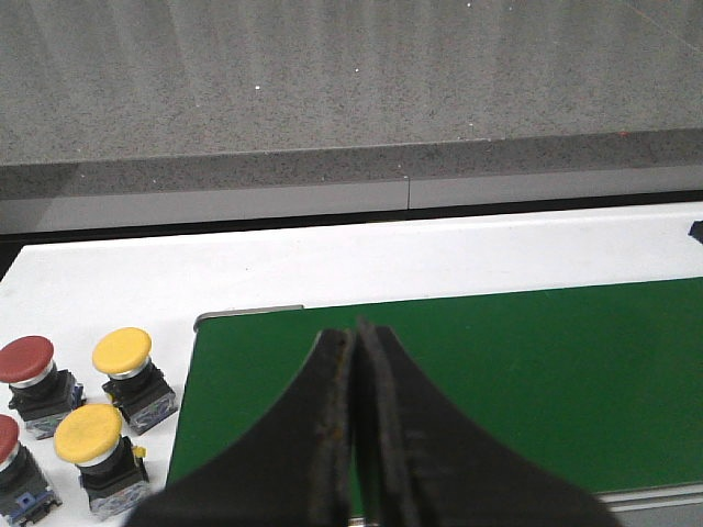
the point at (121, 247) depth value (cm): 57.1
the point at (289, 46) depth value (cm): 73.4
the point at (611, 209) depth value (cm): 58.5
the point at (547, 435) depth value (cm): 31.4
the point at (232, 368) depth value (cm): 35.8
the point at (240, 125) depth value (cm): 56.7
